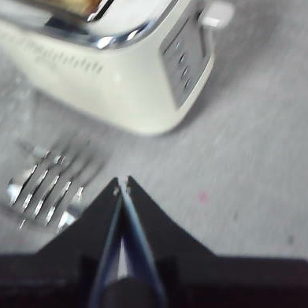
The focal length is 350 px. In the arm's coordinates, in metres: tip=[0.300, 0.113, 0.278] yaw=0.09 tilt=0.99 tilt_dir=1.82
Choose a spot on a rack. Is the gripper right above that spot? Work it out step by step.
Rack: at (47, 186)
Going straight down, the gripper lands at: (186, 303)
Offset right in the picture ≈ -0.158 m
Offset up in the picture ≈ 0.133 m
Picture right, in the arm's axes = (cos(yaw), sin(yaw)) = (cos(0.09), sin(0.09)) = (0.996, 0.090)
Picture up, in the arm's axes = (-sin(yaw), cos(yaw)) = (-0.090, 0.996)
Move = offset right · picture right + offset up · picture up = -0.158 · (0.996, 0.090) + 0.133 · (-0.090, 0.996) = (-0.169, 0.118) m
Goal = tip + move = (0.300, 0.113) + (-0.169, 0.118) = (0.131, 0.231) m
Distance to move = √((-0.169)² + 0.118²) = 0.206 m
Lined up (within 0.02 m)? 0.206 ≥ 0.02, so no
